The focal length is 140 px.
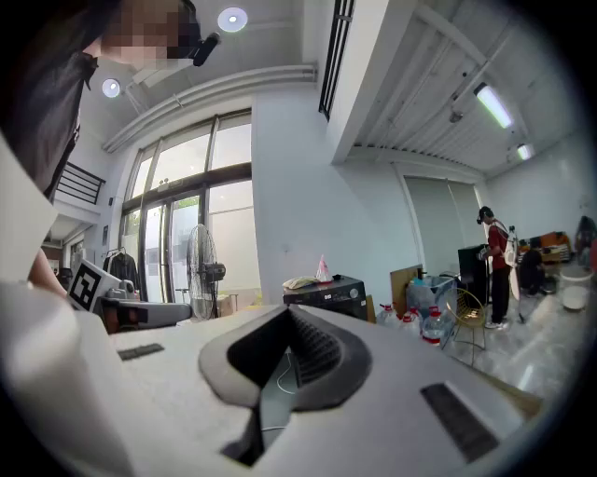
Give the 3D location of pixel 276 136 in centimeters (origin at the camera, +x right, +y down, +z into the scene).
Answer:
(-25.6, -161.3, 195.5)

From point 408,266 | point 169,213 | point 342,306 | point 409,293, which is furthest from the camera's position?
point 169,213

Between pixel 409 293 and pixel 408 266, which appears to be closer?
pixel 409 293

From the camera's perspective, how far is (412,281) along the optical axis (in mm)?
1517

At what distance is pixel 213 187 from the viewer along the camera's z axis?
219.9 centimetres

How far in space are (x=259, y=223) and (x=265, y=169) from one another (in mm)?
798

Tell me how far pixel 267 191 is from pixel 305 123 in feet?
4.757

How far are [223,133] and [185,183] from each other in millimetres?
1340

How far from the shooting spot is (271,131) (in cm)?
197.1

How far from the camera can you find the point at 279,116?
79.86 inches

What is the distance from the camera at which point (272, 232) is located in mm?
1737

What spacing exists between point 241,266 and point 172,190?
198.3cm

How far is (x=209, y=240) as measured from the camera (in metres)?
2.031

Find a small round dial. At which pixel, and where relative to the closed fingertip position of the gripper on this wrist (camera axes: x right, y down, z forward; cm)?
(354, 293), offset (43.6, 34.2, 79.5)

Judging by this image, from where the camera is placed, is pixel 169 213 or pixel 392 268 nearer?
pixel 392 268

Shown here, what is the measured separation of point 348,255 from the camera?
1702 millimetres

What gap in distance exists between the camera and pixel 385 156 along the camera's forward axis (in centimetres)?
180.9

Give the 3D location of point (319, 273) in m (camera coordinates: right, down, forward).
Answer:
(0.235, 0.316, 1.204)
